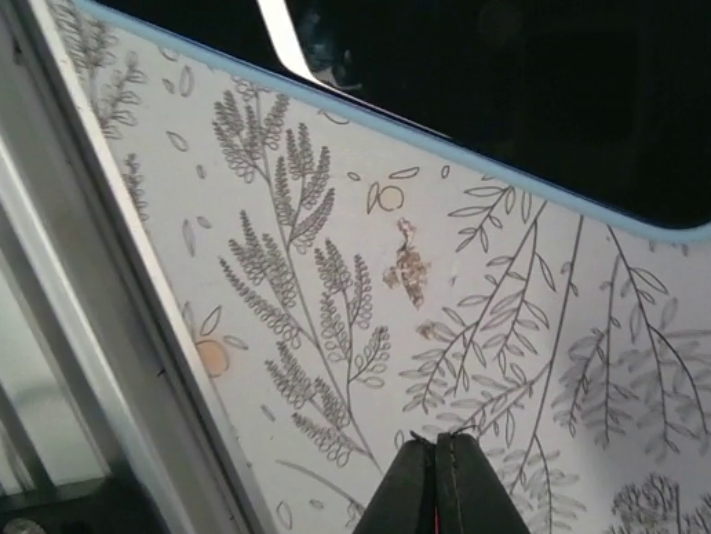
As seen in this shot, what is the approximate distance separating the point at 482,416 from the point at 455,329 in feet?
0.08

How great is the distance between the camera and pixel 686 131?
100 mm

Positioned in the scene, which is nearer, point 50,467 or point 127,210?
point 127,210

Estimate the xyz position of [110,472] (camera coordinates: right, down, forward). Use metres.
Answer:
(-0.071, 0.061, 0.185)

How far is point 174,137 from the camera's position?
0.15 metres

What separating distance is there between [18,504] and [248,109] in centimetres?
14.1

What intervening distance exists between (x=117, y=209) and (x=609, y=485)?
142 mm

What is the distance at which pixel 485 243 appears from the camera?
0.429 ft

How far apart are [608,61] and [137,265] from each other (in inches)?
4.94

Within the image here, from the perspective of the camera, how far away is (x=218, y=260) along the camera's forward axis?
155mm

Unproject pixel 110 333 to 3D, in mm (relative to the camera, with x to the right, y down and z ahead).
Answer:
(-66, 18, 172)

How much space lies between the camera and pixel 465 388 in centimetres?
14.3

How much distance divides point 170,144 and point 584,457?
0.13m

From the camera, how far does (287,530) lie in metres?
0.17

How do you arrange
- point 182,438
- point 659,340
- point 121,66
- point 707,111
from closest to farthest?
point 707,111, point 659,340, point 121,66, point 182,438

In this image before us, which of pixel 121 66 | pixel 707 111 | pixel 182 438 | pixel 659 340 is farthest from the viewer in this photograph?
pixel 182 438

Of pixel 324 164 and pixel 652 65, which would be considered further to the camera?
pixel 324 164

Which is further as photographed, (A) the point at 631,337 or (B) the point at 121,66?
(B) the point at 121,66

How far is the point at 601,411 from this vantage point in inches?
5.24

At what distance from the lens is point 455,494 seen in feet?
0.23

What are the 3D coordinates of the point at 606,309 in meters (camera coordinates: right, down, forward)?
(0.056, 0.010, 0.126)

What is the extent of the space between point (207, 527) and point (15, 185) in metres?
0.11

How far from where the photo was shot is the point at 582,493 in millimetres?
141
